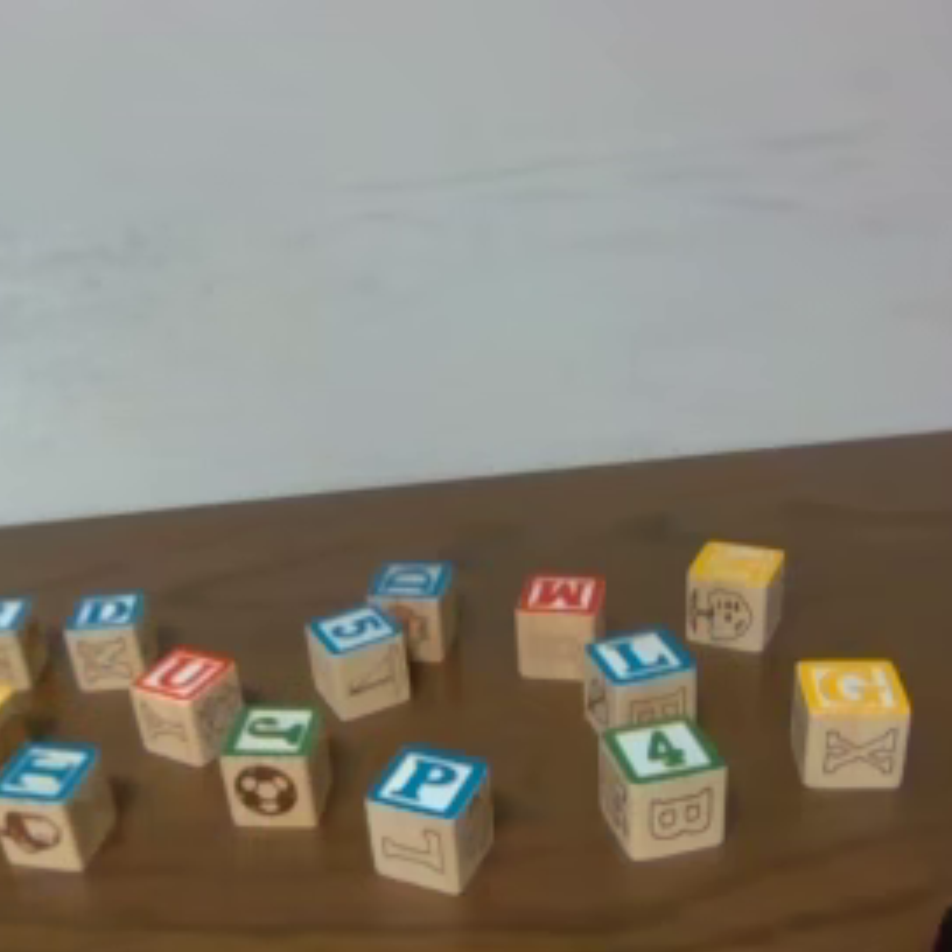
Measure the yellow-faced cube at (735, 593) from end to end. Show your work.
Physical span: about 4.1 cm
Endpoints: (735, 544), (735, 649)
Span in the image = 649 - 544 = 105 px
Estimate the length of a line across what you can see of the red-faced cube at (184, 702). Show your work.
Physical span: about 3.9 cm
Endpoints: (168, 753), (201, 653)
Span in the image = sqrt((201 - 168)^2 + (753 - 653)^2) = 105 px
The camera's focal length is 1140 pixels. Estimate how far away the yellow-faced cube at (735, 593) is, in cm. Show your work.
Distance = focal length * physical span / span in the image = 1140 * 4.1 / 105 = 44.5 cm
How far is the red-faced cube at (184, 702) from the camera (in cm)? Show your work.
Distance = focal length * physical span / span in the image = 1140 * 3.9 / 105 = 42.3 cm
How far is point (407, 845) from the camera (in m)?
0.349
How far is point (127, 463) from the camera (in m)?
0.632
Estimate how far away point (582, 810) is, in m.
0.376
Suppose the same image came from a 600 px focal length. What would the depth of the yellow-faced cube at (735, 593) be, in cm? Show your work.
Distance = focal length * physical span / span in the image = 600 * 4.1 / 105 = 23.4 cm
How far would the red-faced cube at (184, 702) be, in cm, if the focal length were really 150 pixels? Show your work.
Distance = focal length * physical span / span in the image = 150 * 3.9 / 105 = 5.6 cm
